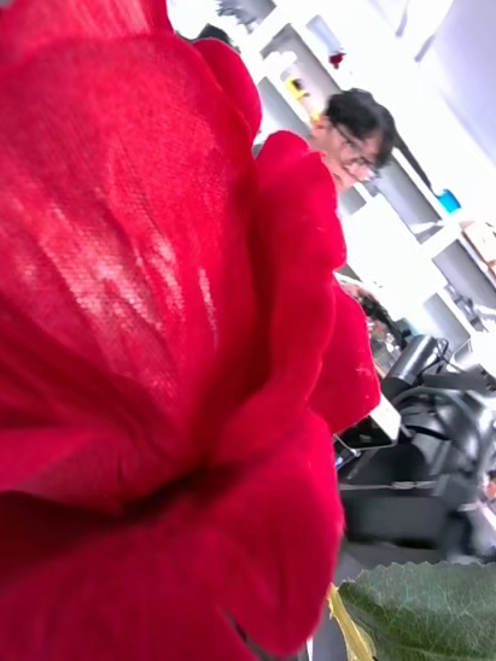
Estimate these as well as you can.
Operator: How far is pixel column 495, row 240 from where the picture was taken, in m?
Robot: The depth is 5.24m.
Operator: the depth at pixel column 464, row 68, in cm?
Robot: Close to 435cm.
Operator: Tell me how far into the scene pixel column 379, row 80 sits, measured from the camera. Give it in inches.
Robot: The depth is 203in.
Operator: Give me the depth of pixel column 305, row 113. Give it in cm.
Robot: Maybe 531cm.
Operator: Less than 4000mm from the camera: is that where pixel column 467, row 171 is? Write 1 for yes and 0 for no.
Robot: 0
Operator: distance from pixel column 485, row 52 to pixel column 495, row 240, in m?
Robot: I'd say 2.03m.
